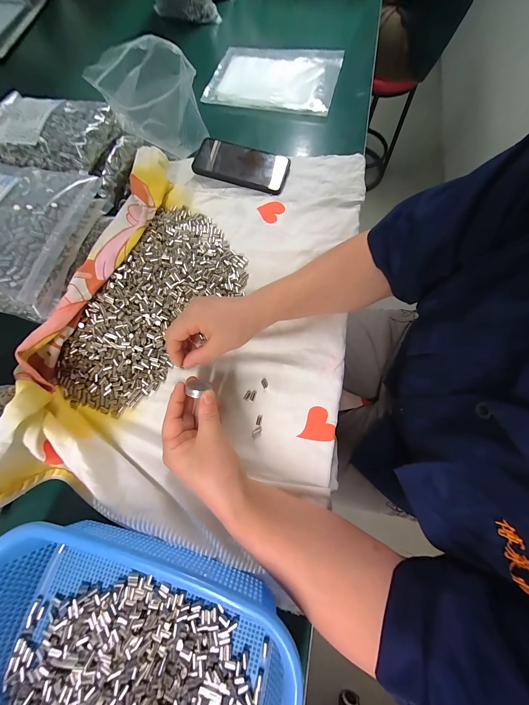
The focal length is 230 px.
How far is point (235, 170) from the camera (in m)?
0.402
